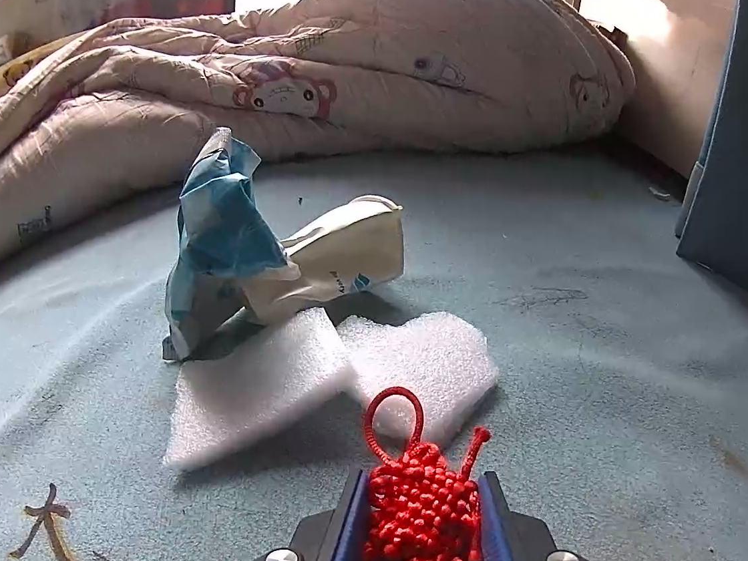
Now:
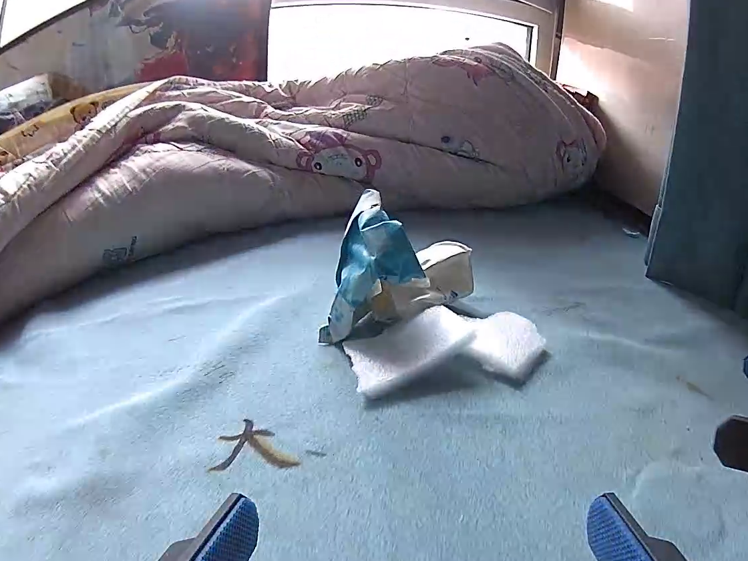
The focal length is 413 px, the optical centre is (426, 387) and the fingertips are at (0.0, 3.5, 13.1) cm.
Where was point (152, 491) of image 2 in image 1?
out of view
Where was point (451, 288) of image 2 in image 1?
[361, 269]
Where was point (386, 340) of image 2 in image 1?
[230, 367]
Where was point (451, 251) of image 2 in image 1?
[367, 212]
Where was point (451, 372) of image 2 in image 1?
[322, 425]
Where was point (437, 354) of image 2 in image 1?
[284, 403]
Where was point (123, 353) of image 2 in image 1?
out of view
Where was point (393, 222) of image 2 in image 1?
[224, 180]
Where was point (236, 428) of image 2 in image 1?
[40, 496]
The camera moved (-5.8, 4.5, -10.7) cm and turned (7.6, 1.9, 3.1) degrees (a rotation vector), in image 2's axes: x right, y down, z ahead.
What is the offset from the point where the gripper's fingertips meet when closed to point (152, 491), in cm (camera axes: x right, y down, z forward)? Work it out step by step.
In image 1: out of view, so can't triangulate
Depth: about 16.3 cm
Right of the camera: about -13.2 cm
Down from the camera: about 5.0 cm
From the fingertips = (right, down, depth) - fingertips = (-13.2, 5.0, 16.3) - (0.0, 3.5, 13.1) = (-13.2, 1.5, 3.2) cm
Would the fingertips close on that exact spot? no
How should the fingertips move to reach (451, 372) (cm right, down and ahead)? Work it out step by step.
In image 1: (322, 425)
Lens distortion: small
Corrected for the turn = (322, 425) rotated by (-7.6, -1.9, -3.1) degrees = (309, 488)
Shift in x = 309 - 451 = -142 px
Pixels from centre = 309 - 426 = -117 px
Depth = (focal length * move right - pixels from centre * move ahead) / shift = (413 * (-5.8) - (-117) * (-10.7)) / (-142) = (-2395.4 - 1251.9) / (-142) = -3647.3 / (-142) = 25.7 cm
Right of the camera = (x - centre x) * depth / focal length = (451 - 426) * 25.7 / 413 = 1.6 cm
Down from the camera = (y - centre y) * depth / focal length = (372 - 387) * 25.7 / 413 = -0.9 cm
From the fingertips = (right, down, depth) - fingertips = (1.6, -0.9, 25.7) - (0.0, 3.5, 13.1) = (1.6, -4.4, 12.6) cm
Would the fingertips close on that exact spot? no
